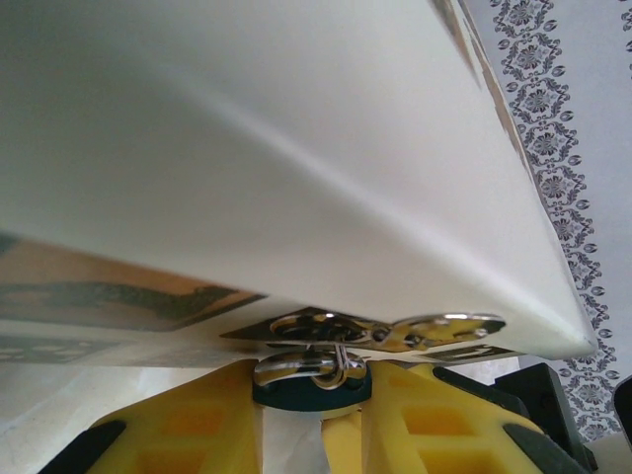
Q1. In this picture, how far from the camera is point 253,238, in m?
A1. 0.047 m.

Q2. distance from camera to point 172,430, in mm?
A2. 64 mm.

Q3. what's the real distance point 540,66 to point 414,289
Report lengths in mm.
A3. 590 mm.

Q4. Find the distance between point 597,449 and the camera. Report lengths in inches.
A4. 5.4 in.

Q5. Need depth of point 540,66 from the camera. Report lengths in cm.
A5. 51.3 cm.

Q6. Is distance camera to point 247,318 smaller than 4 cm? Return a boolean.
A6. False

